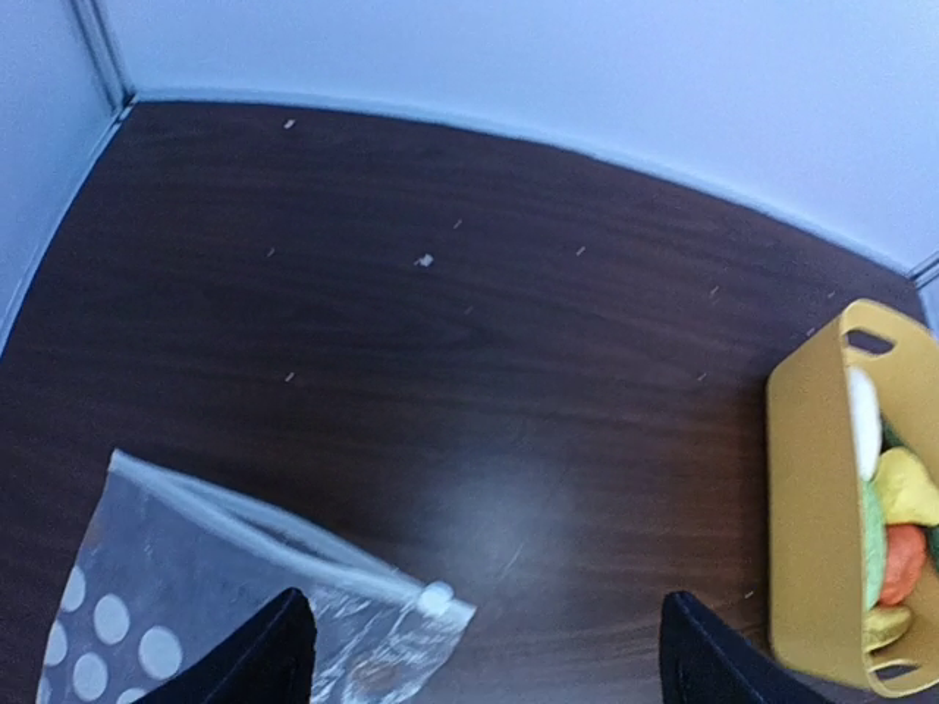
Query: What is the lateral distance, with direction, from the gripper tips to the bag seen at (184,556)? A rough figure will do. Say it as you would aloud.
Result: Left one hundred seventy-two millimetres
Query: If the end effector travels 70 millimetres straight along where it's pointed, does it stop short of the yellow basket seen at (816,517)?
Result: Yes
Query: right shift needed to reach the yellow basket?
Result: Yes
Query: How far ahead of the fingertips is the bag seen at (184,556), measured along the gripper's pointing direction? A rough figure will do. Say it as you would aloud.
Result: One hundred three millimetres
